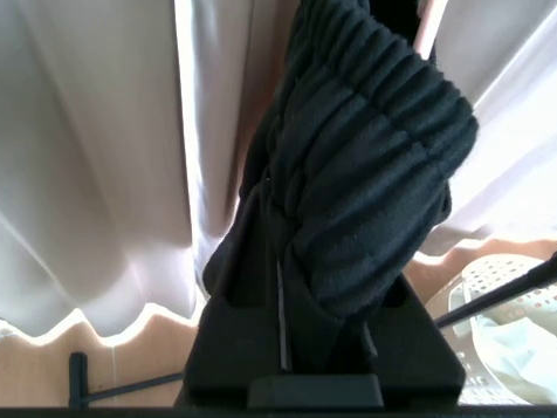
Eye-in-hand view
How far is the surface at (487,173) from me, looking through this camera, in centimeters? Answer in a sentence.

From the viewpoint of this photo, the surface at (487,173) is 85.1 cm away.

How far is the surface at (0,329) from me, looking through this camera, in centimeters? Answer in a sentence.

From the viewpoint of this photo, the surface at (0,329) is 101.6 cm away.

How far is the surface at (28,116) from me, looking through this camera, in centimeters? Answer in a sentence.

From the viewpoint of this photo, the surface at (28,116) is 42.4 cm away.

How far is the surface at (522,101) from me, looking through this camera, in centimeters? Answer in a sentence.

From the viewpoint of this photo, the surface at (522,101) is 65.0 cm away.

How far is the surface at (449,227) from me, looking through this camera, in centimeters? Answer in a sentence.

From the viewpoint of this photo, the surface at (449,227) is 112.7 cm away.

